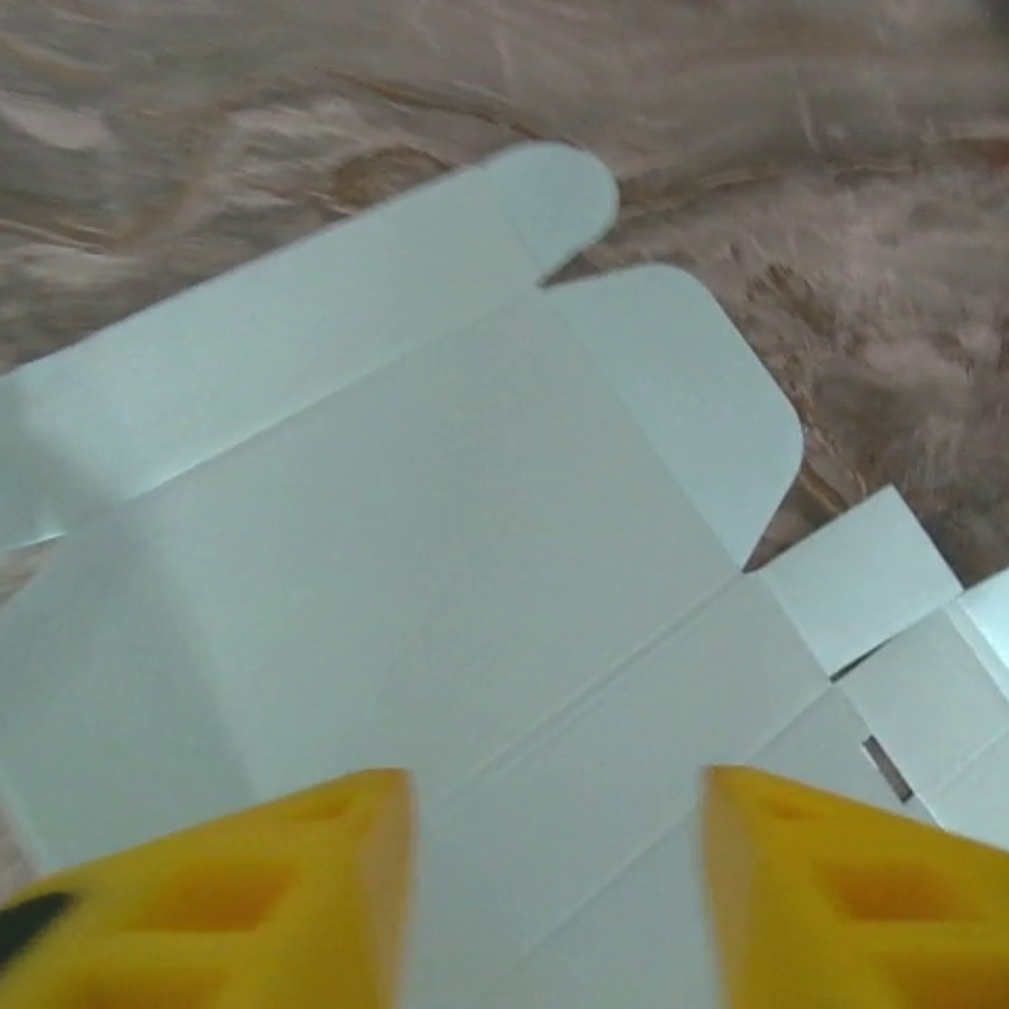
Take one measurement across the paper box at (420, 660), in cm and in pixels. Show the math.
Real size ≈ 20.8 cm
Edges: (23, 841), (781, 497)
Size in the image = sqrt((781 - 23)^2 + (841 - 497)^2) = 832 px
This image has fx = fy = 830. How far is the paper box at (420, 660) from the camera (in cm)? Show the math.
Distance = focal length * real size / size in the image = 830 * 20.8 / 832 = 20.8 cm
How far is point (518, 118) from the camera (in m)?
0.255
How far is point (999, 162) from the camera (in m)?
0.305
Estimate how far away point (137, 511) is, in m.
0.198
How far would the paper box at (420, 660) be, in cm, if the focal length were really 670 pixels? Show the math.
Distance = focal length * real size / size in the image = 670 * 20.8 / 832 = 16.8 cm
